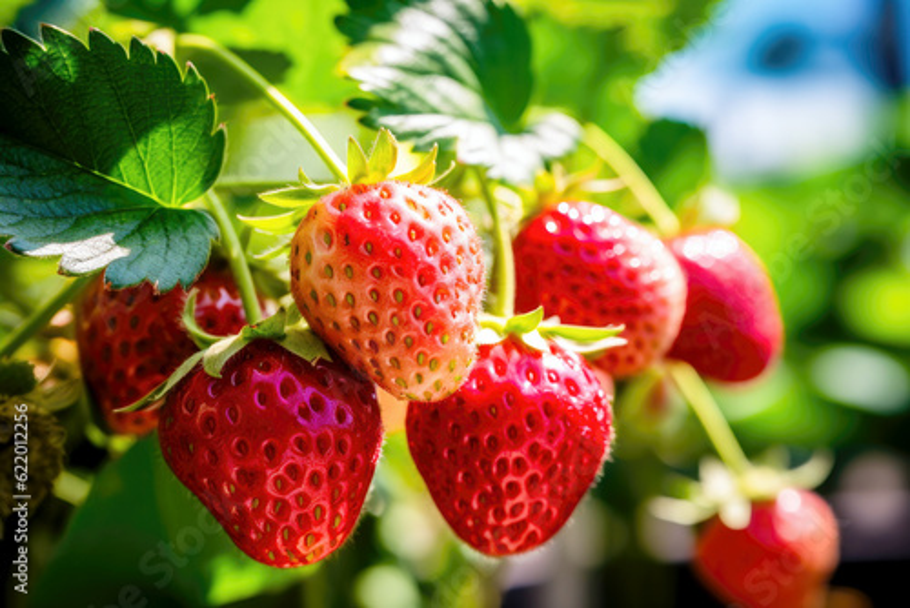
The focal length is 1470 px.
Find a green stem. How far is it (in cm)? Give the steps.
Location: (270, 97)
Edges: (181, 35), (346, 170)
Apparent size = √((346 − 181)² + (170 − 35)²) = 213 px
Real size ≈ 3.6 cm
Distance = focal length × real size ÷ apparent size = 1470 × 3.6 ÷ 213 = 24.8 cm
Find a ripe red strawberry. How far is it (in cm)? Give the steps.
Location: (275, 450)
Edges: (193, 372), (353, 525)
Apparent size = √((353 − 193)² + (525 − 372)²) = 221 px
Real size ≈ 3.5 cm
Distance = focal length × real size ÷ apparent size = 1470 × 3.5 ÷ 221 = 23.3 cm
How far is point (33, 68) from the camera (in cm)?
22.7
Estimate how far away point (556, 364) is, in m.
0.256
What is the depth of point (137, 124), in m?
0.236
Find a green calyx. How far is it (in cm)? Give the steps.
Location: (233, 344)
Edges: (117, 410), (306, 324)
Apparent size = √((306 − 117)² + (410 − 324)²) = 208 px
Real size ≈ 3.4 cm
Distance = focal length × real size ÷ apparent size = 1470 × 3.4 ÷ 208 = 24.0 cm
